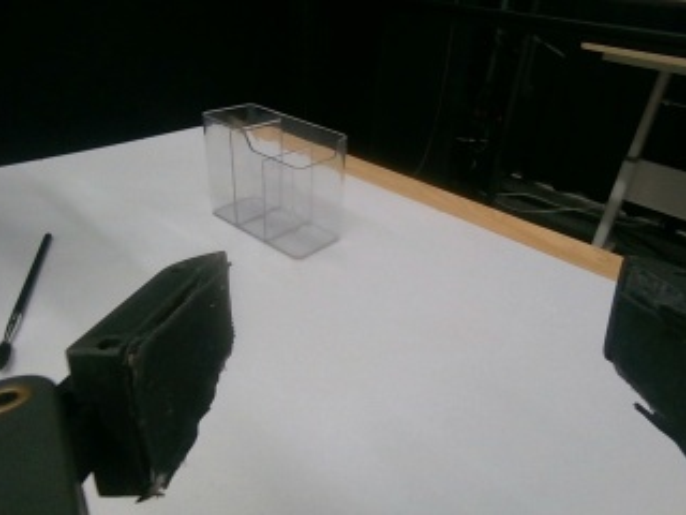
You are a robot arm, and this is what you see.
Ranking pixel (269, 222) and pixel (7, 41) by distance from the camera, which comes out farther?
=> pixel (7, 41)
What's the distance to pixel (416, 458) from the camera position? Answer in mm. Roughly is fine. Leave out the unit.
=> 253
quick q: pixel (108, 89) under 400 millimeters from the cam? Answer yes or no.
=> no
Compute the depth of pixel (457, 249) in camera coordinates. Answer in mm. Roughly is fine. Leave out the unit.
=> 445
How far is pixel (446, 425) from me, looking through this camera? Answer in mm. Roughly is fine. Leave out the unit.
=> 272
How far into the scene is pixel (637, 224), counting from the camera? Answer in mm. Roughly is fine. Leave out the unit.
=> 1848
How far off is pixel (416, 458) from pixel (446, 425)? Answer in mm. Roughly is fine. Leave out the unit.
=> 30
